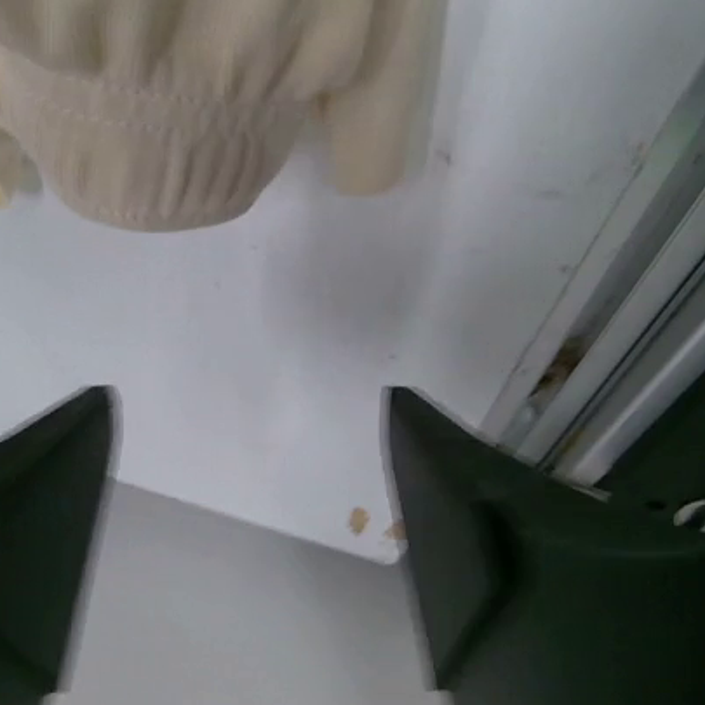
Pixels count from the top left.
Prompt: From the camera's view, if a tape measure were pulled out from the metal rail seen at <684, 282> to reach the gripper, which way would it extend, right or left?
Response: left

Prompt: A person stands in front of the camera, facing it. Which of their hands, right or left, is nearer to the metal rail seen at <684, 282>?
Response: left

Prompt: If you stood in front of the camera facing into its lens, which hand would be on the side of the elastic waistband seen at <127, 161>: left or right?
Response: right

